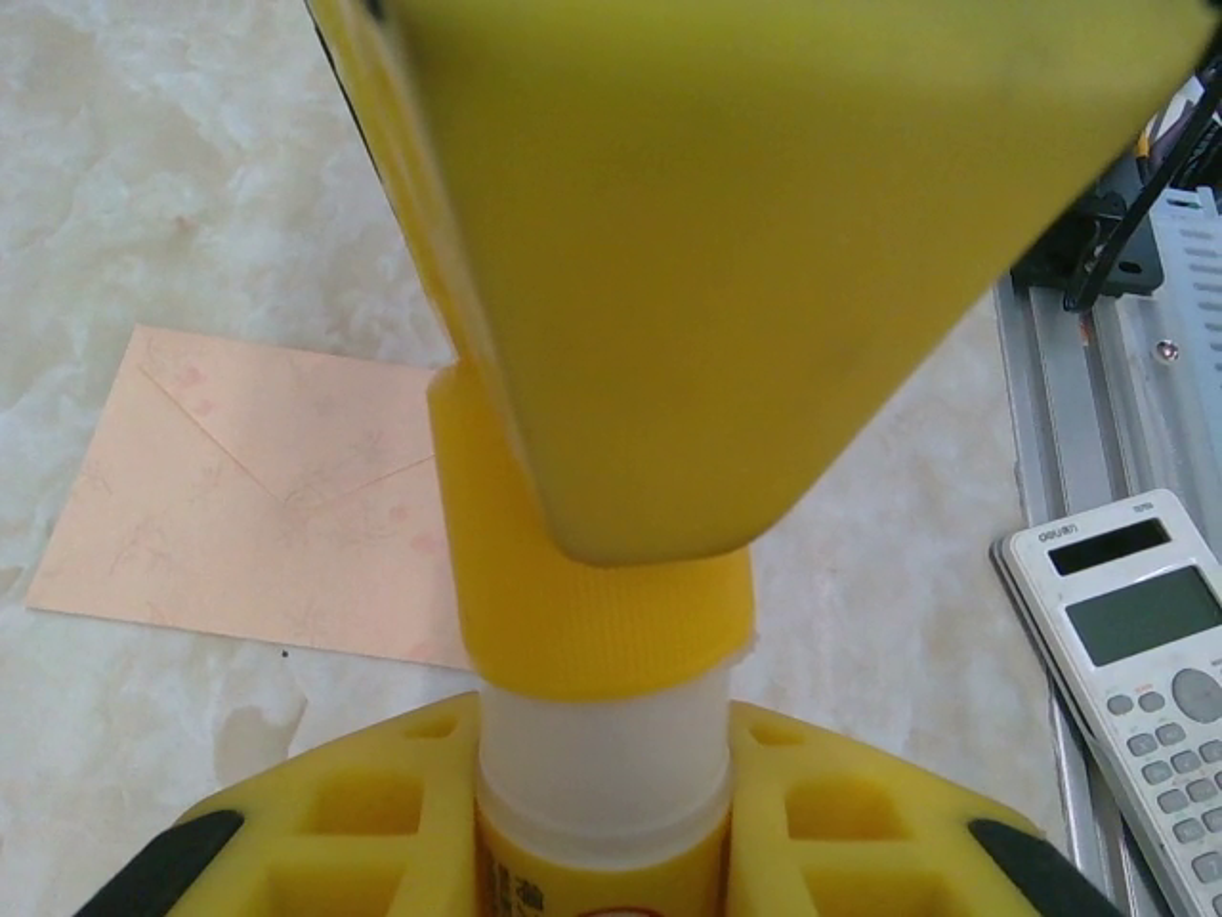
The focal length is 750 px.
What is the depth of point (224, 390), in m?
0.286
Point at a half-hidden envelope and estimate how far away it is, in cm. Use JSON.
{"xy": [256, 497], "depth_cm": 27.2}
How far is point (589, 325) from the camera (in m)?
0.037
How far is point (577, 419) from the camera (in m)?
0.042
